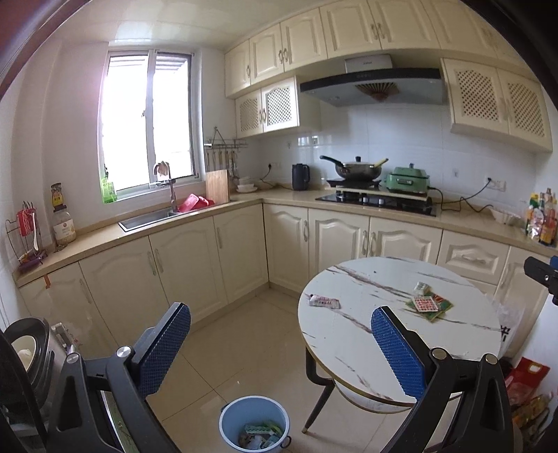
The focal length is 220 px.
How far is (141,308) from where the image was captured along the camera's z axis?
1140 mm

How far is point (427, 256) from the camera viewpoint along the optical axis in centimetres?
108.2

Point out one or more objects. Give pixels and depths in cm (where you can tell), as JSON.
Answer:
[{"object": "sink", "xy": [150, 218]}, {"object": "blue bin", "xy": [255, 423], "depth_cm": 77.3}, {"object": "appliance", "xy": [31, 352]}, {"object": "small pink-and-white wrapper", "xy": [324, 301], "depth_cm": 52.3}, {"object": "round white marble-look table", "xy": [361, 343], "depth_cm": 38.3}]

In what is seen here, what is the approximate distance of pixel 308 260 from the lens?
65.62 inches

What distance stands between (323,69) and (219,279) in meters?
1.810

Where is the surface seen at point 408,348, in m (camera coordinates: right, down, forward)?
(0.052, 0.042, 0.077)

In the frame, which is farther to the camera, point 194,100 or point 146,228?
point 194,100

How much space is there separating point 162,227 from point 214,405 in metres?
1.024

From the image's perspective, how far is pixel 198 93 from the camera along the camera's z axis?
5.618 feet

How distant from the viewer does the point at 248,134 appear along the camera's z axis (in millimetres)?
2033

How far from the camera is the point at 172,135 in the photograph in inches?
68.77

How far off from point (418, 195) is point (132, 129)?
2220 millimetres

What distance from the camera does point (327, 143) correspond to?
1895mm

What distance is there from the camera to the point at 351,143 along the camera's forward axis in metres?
1.745

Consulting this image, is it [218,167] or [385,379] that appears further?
[218,167]

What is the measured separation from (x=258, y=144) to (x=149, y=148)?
47.80 inches

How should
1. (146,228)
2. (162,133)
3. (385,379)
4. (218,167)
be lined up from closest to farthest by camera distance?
(385,379) → (146,228) → (162,133) → (218,167)

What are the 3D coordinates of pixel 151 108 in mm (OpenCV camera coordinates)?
(-1175, -1255, 1470)
